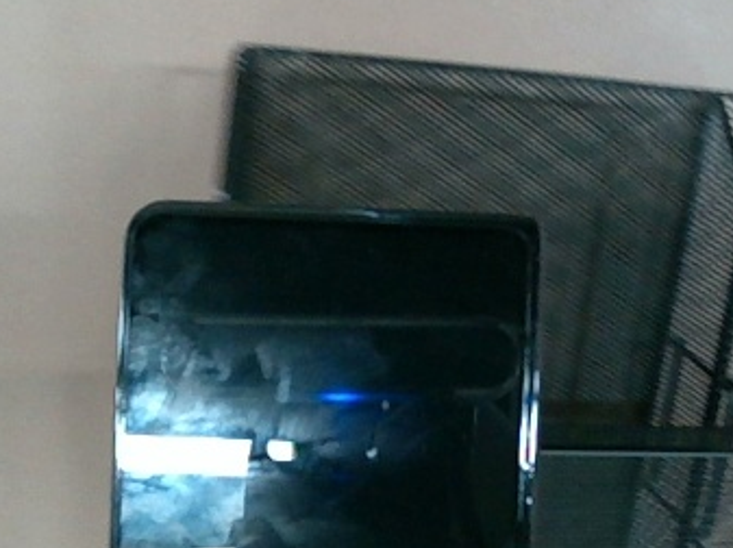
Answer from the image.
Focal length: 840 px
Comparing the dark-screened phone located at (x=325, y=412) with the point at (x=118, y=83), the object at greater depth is the point at (x=118, y=83).
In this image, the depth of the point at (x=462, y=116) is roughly 42.6cm.
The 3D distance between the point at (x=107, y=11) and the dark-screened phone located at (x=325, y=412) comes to 31.2cm.
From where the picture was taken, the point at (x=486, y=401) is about 14.5cm away.
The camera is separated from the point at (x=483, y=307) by 14.6cm.
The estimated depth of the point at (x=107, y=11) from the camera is 39.6cm.
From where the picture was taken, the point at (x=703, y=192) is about 43.9cm away.
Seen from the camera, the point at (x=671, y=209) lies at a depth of 45.1cm.
